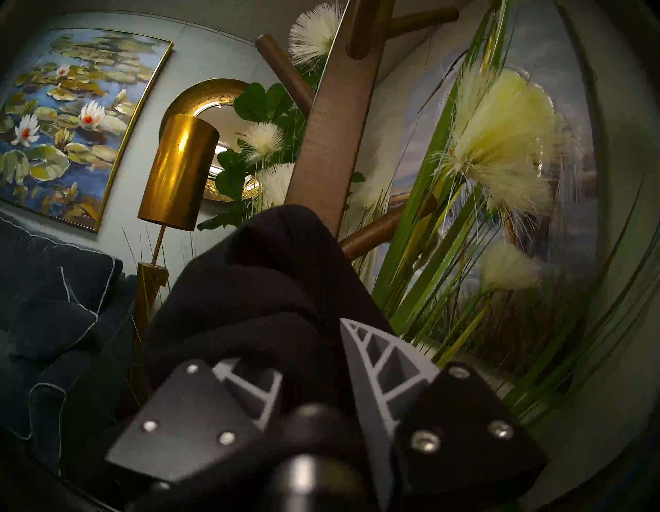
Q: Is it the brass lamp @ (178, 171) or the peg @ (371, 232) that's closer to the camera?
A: the peg
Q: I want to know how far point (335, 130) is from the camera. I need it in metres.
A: about 0.248 m
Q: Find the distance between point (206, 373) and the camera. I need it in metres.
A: about 0.071 m
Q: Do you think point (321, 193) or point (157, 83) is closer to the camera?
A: point (321, 193)
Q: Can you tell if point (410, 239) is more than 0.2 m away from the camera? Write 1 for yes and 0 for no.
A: 1
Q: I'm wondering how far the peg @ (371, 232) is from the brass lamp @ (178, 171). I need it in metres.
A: about 0.889 m
